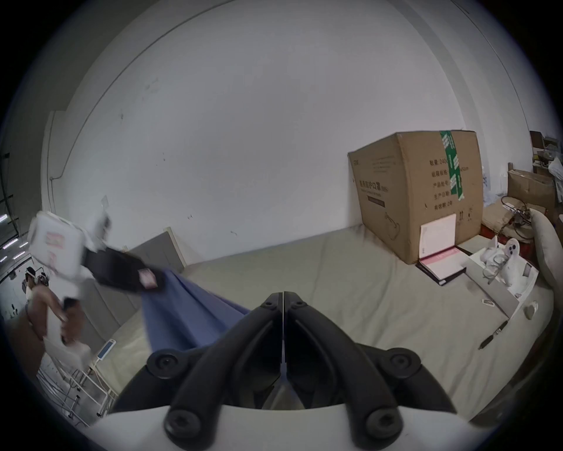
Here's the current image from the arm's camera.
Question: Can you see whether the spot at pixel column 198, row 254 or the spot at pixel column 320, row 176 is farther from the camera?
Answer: spot at pixel column 198, row 254

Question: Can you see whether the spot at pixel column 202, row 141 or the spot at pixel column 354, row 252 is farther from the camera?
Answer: spot at pixel column 202, row 141

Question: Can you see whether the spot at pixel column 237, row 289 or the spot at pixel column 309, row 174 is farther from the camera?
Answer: spot at pixel column 309, row 174

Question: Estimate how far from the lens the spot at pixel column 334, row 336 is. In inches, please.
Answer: 2.4

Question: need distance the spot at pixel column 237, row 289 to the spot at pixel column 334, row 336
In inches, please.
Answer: 30.1

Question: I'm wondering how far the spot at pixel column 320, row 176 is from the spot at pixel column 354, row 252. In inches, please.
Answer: 21.7

